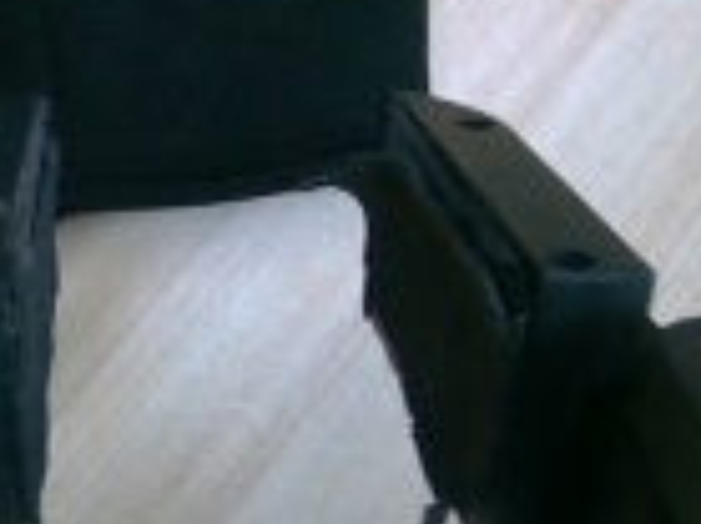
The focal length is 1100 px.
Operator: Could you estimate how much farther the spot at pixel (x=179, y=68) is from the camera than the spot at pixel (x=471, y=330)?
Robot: approximately 50 millimeters
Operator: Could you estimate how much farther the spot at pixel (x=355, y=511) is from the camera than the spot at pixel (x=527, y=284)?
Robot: approximately 76 millimeters
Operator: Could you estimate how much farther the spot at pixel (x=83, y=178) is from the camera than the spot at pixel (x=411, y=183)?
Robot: approximately 33 millimeters
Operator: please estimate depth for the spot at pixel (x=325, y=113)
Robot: approximately 150 millimeters
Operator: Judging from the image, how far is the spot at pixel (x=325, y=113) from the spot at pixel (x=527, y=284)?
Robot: approximately 72 millimeters
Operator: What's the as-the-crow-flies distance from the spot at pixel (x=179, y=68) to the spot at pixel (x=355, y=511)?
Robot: approximately 68 millimeters
